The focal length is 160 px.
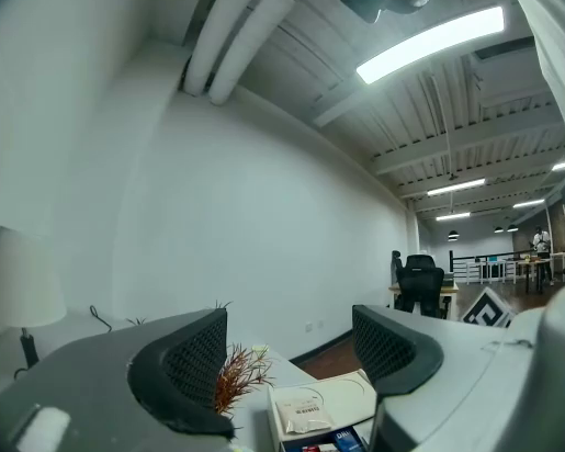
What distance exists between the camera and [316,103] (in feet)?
5.395

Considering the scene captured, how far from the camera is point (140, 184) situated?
2.741ft

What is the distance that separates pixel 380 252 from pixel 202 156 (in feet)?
9.559

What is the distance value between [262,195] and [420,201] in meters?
4.739

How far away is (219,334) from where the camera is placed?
0.078m

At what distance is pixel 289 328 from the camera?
4.477ft

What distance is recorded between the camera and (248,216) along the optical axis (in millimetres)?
1266

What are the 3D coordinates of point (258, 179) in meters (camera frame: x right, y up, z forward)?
(-0.203, 0.392, 1.350)

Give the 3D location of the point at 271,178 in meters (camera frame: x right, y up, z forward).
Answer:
(-0.098, 0.424, 1.429)

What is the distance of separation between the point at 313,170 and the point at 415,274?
153.5cm

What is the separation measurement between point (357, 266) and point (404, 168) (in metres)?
2.320

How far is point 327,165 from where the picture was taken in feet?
6.371

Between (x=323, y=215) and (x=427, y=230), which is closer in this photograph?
(x=323, y=215)

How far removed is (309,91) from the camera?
151.8 centimetres

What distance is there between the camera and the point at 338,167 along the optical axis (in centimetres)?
208.6

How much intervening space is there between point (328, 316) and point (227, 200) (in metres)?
1.592

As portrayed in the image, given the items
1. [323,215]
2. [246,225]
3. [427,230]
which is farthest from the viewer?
[427,230]

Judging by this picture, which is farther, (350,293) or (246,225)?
(350,293)

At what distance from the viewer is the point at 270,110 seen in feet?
4.725

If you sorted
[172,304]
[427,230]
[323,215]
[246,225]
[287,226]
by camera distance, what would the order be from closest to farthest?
[172,304] → [246,225] → [287,226] → [323,215] → [427,230]

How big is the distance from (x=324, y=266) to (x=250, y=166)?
1231 millimetres

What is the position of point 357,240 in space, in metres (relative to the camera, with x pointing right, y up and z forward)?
(1.024, -0.208, 2.155)

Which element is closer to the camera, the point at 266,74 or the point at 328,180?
the point at 266,74
